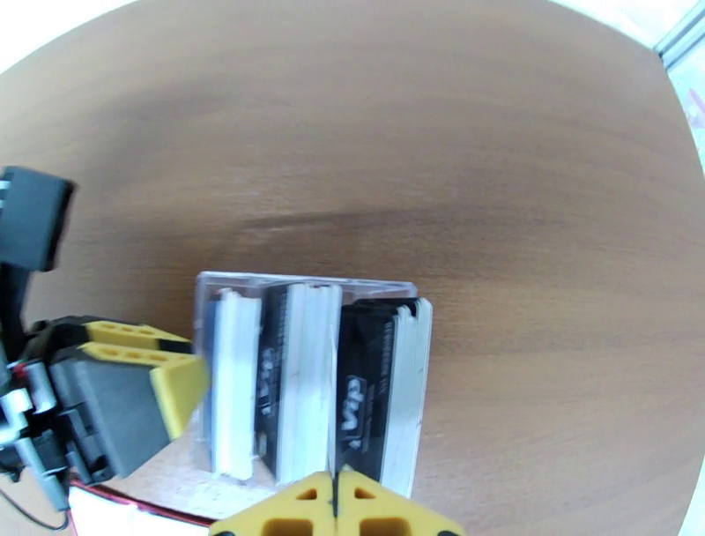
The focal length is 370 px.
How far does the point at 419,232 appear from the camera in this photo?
0.224 metres

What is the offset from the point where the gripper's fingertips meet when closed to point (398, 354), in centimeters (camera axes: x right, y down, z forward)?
(1.8, -2.4, 5.4)

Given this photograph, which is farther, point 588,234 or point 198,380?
point 588,234

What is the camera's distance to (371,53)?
0.765 ft

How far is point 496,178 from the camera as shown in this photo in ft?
0.747

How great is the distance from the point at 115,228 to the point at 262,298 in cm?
14.3

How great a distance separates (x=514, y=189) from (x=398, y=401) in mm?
169

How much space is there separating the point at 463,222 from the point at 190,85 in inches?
8.83

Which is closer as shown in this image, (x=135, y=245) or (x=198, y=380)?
(x=198, y=380)

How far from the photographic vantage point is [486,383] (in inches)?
8.55

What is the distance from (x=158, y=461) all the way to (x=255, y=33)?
0.331m

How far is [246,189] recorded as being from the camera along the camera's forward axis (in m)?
0.225

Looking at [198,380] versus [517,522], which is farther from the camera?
[517,522]

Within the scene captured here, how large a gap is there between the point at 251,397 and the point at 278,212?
0.376 feet

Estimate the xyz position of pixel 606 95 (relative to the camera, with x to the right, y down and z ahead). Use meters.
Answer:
(0.246, -0.184, 0.239)

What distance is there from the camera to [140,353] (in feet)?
0.469

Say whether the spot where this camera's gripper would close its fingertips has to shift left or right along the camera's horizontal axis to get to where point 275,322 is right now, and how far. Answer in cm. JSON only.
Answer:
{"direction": "left", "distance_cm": 3.4}

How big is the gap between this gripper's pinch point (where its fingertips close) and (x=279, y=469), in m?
0.077

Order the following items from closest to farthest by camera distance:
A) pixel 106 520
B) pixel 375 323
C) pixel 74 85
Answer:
1. pixel 375 323
2. pixel 106 520
3. pixel 74 85

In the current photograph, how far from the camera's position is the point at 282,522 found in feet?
0.212

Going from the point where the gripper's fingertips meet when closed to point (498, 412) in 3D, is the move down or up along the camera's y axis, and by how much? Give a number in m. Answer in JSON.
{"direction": "down", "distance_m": 0.030}

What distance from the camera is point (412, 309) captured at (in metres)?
0.147

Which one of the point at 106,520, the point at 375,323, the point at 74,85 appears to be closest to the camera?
the point at 375,323

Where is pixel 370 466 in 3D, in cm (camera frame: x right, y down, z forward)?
(1.0, 7.4, 14.3)

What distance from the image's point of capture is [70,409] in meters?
0.114

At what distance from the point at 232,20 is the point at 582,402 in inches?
16.07

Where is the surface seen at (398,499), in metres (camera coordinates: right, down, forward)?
(0.012, 0.047, 0.072)
